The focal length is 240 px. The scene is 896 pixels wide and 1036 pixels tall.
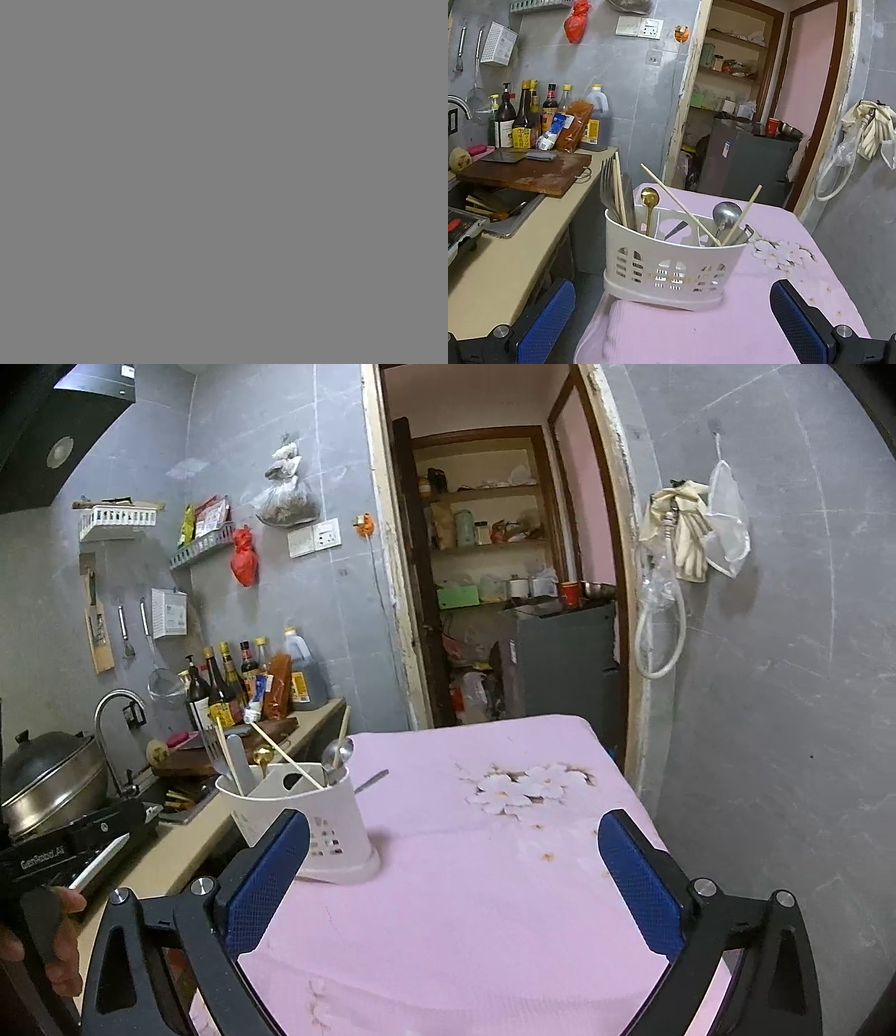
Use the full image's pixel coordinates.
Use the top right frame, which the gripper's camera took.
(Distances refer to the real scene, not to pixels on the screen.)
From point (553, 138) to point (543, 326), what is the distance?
818 mm

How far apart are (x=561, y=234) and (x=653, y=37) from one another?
0.758 metres

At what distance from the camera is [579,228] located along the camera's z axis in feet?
3.562

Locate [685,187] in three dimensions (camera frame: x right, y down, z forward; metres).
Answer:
(0.117, 0.041, 2.014)

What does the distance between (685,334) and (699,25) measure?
96.8cm

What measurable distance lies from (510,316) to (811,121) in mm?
1693

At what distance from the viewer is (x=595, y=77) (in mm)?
834

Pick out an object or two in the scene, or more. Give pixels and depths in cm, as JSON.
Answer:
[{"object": "steel ladle-like spoon", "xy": [727, 215], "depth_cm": 32.3}, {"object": "kitchen counter", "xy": [496, 265], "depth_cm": 28.5}, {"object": "wooden cutting board", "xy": [531, 173], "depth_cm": 54.3}, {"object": "pink cloth", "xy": [715, 361], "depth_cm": 23.2}, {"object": "gold spoon", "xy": [650, 203], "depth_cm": 32.5}, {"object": "fork", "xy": [608, 184], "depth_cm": 29.3}]

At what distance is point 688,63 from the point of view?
836mm

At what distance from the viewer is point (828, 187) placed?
998 millimetres

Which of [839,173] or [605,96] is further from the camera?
[839,173]

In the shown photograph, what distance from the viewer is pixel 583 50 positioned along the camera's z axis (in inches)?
30.96

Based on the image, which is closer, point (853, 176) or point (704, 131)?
point (853, 176)

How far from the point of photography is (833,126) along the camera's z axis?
0.915 metres

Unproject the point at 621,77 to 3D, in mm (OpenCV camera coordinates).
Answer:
(-190, -410, 841)

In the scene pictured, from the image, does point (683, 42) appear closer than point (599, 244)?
Yes

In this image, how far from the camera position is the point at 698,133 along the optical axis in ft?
6.901

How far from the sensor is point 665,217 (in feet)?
1.085
